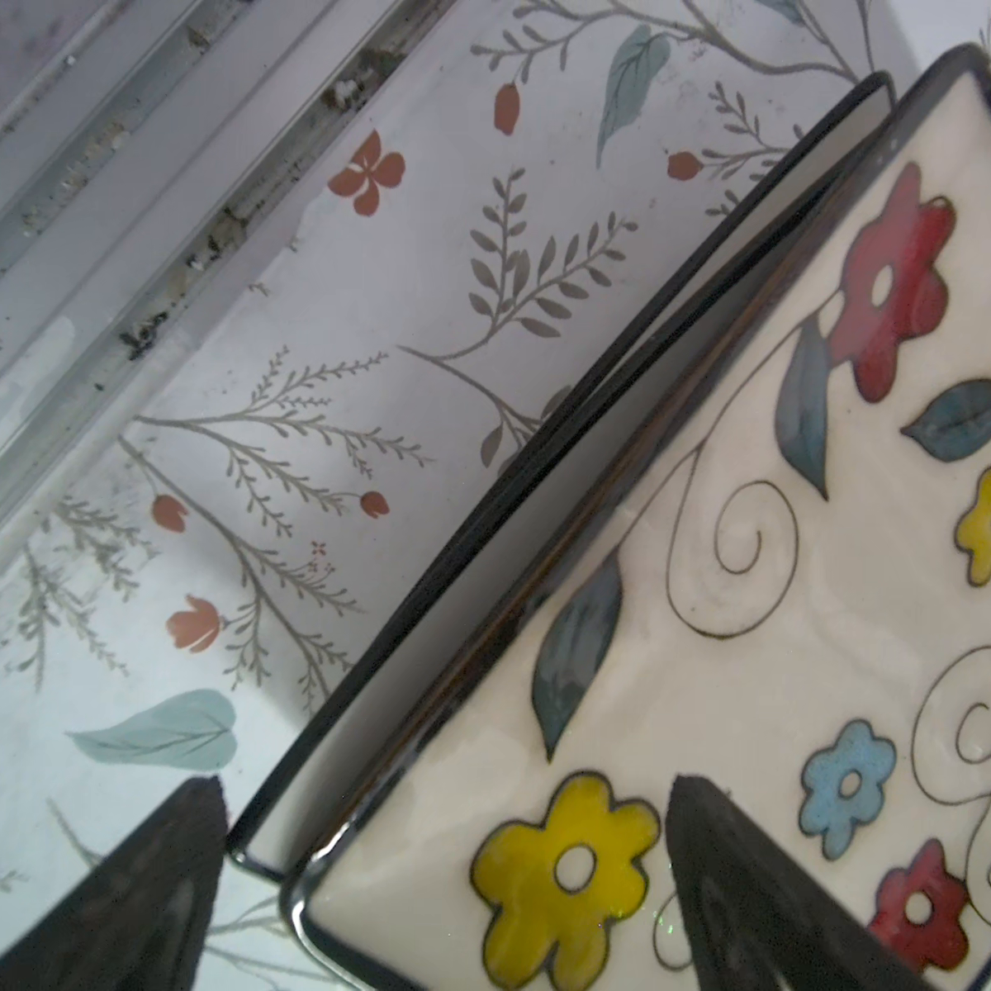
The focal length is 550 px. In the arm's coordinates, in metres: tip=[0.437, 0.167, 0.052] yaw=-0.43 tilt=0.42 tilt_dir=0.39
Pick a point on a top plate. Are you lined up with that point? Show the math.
Top plate: pixel (817, 559)
Where the gripper would land: (428, 774)
Gap right in the picture ≈ 0.100 m
Gap up in the picture ≈ 0.028 m
Picture right, in the arm's axes = (cos(yaw), sin(yaw)) = (cos(-0.43), sin(-0.43)) = (0.909, -0.417)
Picture up, in the arm's axes = (-sin(yaw), cos(yaw)) = (0.417, 0.909)
Move = gap right * picture right + gap up * picture up = 0.100 * (0.909, -0.417) + 0.028 * (0.417, 0.909) = (0.103, -0.016) m
Target = tip + move = (0.437, 0.167) + (0.103, -0.016) = (0.540, 0.151) m
Distance to move = sqrt(0.103^2 + (-0.016)^2) = 0.104 m
Lined up (within 0.02 m)? 0.104 >= 0.02, so no
